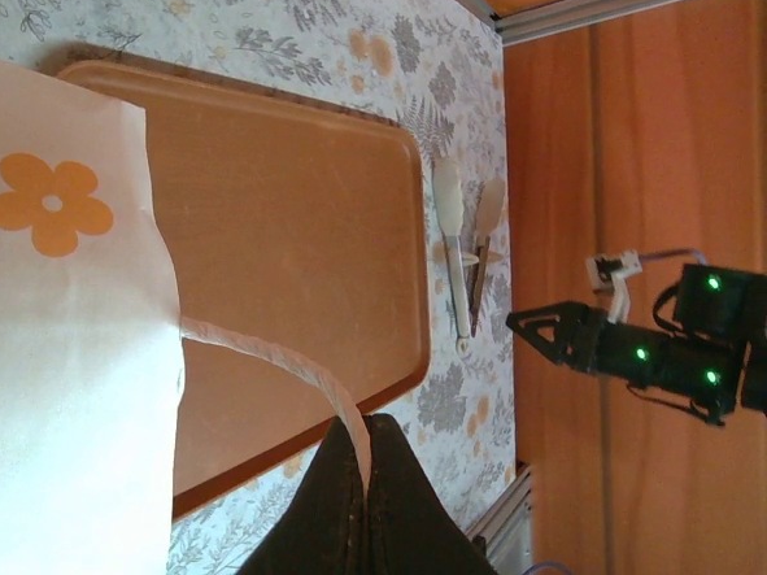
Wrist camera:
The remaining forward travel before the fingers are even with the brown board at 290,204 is 0.306 m.
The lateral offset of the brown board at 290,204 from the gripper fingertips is 0.054 m to the left.
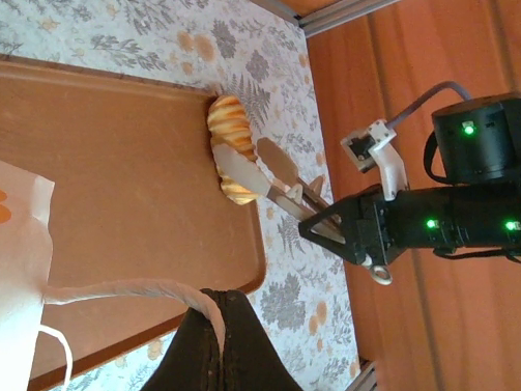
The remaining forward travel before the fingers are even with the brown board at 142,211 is 0.296 m.
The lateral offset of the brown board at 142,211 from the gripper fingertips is 0.078 m to the left.
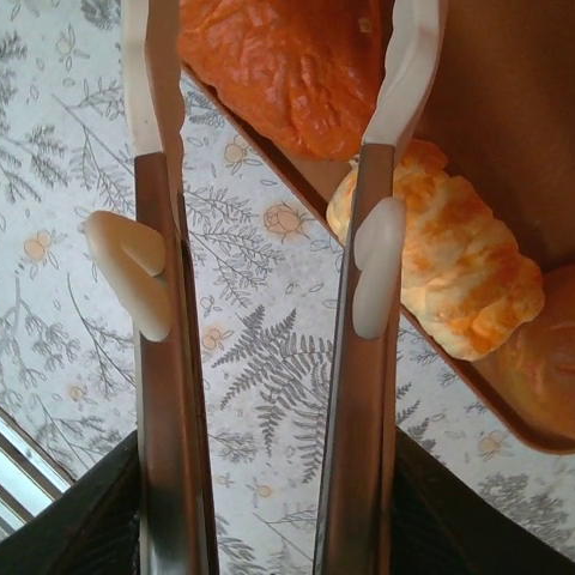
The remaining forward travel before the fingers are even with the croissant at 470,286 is 0.114 m.
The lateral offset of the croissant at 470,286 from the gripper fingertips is 0.093 m to the right.
